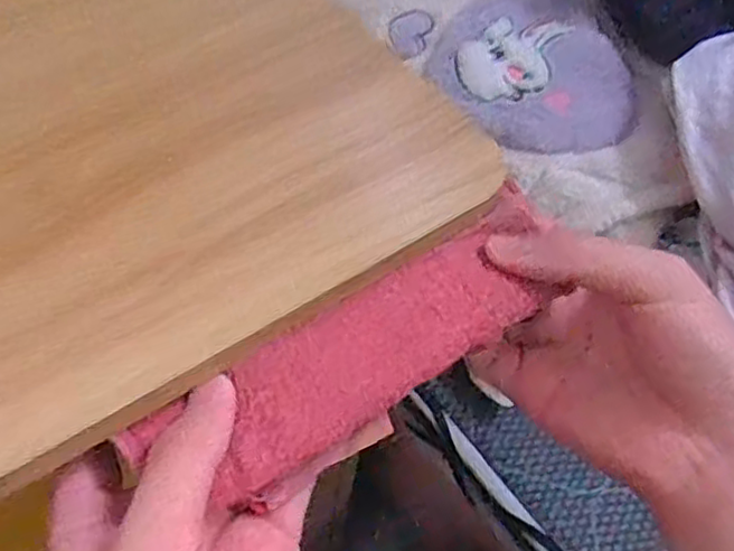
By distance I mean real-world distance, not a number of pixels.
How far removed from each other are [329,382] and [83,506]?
3.71 inches

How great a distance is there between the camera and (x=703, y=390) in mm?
287

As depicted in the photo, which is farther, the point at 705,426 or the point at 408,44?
the point at 408,44

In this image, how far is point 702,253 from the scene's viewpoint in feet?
1.85

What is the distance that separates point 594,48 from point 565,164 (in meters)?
0.09

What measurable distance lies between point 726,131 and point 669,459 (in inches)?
12.24

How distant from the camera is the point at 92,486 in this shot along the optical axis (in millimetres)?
266

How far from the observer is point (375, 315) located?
28.6 cm

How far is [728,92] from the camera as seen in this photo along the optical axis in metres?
0.52

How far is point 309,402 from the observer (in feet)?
0.90

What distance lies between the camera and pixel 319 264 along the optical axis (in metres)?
0.29

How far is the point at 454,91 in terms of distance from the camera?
1.913ft

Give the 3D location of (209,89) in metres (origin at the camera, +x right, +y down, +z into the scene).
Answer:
(-0.071, -0.085, 0.344)

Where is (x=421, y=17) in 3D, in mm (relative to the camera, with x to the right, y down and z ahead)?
(43, -207, 608)

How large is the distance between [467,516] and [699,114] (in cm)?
36.3

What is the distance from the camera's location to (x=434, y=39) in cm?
61.0

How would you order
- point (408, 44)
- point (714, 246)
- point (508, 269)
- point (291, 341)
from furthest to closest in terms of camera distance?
point (408, 44) > point (714, 246) > point (508, 269) > point (291, 341)

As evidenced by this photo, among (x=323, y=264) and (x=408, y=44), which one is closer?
(x=323, y=264)

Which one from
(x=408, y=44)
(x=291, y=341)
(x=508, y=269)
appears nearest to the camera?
(x=291, y=341)

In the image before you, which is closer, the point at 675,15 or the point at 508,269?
the point at 508,269

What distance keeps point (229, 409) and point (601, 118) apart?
0.42m

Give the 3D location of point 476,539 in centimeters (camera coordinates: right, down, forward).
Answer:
(9.0, 21.9, 62.9)

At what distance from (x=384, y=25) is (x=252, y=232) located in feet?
1.21
